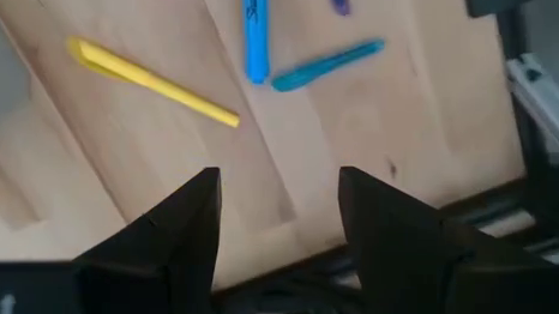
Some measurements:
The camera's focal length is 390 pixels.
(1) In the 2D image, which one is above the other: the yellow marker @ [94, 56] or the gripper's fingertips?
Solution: The yellow marker @ [94, 56] appears above the gripper's fingertips in the 2D image.
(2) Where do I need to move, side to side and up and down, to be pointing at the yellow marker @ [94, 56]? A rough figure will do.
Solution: The sideways and vertical offset from the gripper's axis to the yellow marker is 12 cm to the left and 0 cm up.
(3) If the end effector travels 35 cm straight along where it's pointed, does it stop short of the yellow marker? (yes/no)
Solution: No
